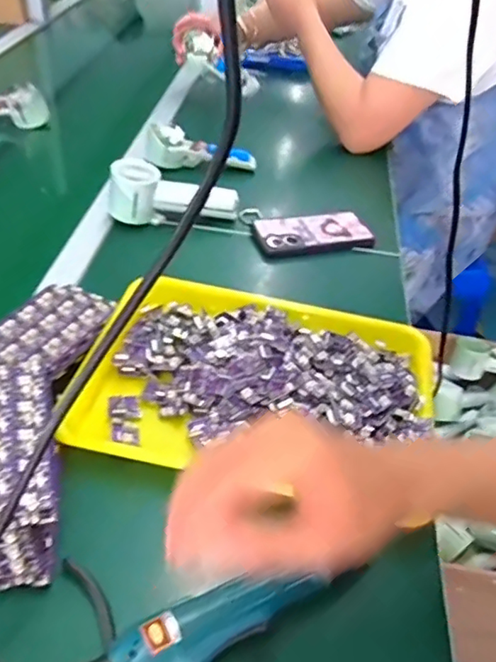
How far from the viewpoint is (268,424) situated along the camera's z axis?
273 mm

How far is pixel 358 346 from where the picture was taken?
0.58 metres

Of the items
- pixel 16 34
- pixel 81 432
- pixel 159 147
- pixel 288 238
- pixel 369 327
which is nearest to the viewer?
pixel 81 432

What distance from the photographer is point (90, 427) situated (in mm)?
488

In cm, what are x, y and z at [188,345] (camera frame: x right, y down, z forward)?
(-6.2, 1.6, 57.6)

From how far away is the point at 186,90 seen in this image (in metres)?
1.07

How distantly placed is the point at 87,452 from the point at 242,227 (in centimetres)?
42.4

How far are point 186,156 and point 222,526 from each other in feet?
2.42

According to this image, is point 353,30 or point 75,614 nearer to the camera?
point 75,614

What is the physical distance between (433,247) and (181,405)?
73.6 cm

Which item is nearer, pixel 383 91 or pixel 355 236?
pixel 355 236

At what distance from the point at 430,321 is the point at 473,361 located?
0.38 m

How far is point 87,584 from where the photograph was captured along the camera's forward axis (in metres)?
0.39

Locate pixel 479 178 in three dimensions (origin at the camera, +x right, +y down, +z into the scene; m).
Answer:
(0.401, -0.263, 1.015)

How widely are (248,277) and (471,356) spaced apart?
498mm

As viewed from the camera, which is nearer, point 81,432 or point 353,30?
point 81,432

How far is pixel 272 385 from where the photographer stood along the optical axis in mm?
512

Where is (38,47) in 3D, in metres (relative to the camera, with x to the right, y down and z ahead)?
(-0.536, -0.719, 1.458)

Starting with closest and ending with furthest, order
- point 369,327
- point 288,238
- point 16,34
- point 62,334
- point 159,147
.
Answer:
point 62,334
point 369,327
point 288,238
point 159,147
point 16,34

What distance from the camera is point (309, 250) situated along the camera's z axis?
29.44 inches

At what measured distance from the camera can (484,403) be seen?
3.489 feet

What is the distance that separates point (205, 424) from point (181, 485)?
238 millimetres

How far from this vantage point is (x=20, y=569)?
380 mm
